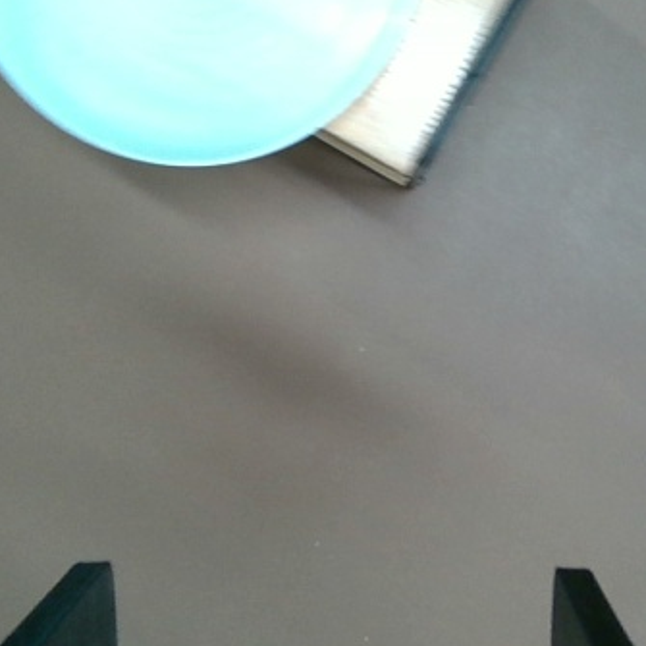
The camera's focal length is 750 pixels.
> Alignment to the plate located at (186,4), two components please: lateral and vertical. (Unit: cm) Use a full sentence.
The in-plane displacement between the gripper axis and the plate located at (186,4) amounts to 7.2 centimeters to the left and 17.0 centimeters up.
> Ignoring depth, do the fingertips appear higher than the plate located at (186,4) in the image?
No.
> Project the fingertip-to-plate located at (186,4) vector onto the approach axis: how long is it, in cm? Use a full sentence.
Counting only the direction the gripper points, the plate located at (186,4) is ahead of the jaw tips by 16.3 centimeters.
